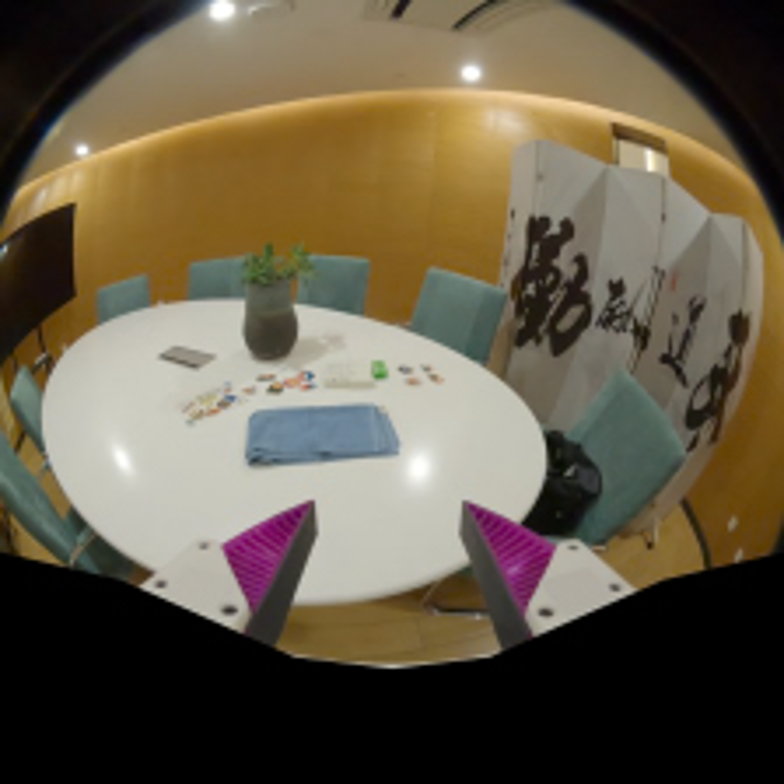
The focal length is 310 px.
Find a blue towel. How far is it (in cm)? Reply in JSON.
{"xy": [313, 435], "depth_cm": 70.6}
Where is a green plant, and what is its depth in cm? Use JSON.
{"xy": [264, 267], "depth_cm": 84.5}
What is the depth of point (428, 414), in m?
0.849
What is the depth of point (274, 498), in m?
0.562
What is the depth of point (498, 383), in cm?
103.8
